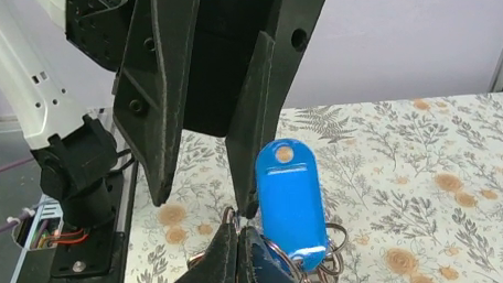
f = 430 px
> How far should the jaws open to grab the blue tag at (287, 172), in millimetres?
Approximately 21 millimetres
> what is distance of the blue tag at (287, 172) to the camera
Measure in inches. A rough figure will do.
Approximately 6 inches
